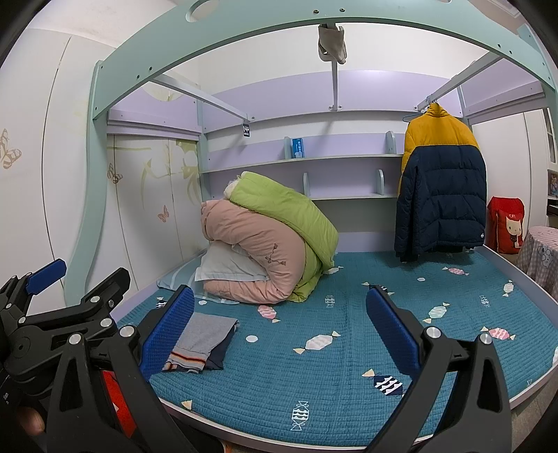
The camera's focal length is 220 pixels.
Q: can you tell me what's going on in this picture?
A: a black gripper with blue pads is open in front of a bed with a teal patterned cover, with bedding piled up, folded clothing on it and a jacket hanging from the frame.
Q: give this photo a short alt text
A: robot gripper facing a neatly kept bed
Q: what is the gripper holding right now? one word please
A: nothing
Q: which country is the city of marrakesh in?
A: marrakesh is in morocco.
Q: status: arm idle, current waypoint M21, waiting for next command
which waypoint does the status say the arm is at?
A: waypoint M21
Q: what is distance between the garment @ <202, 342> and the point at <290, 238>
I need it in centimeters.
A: 53.6
